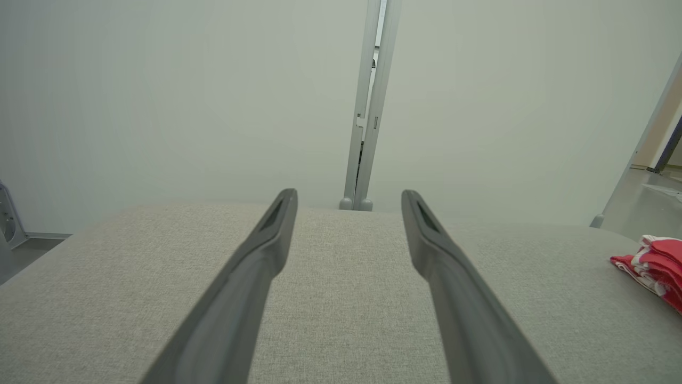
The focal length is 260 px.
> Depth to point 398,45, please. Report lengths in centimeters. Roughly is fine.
I'd estimate 68 centimeters.
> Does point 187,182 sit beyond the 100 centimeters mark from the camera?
no
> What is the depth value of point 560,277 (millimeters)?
It's 367 millimeters away.
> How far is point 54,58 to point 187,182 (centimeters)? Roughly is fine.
Estimated: 43 centimeters.
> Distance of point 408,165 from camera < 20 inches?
no
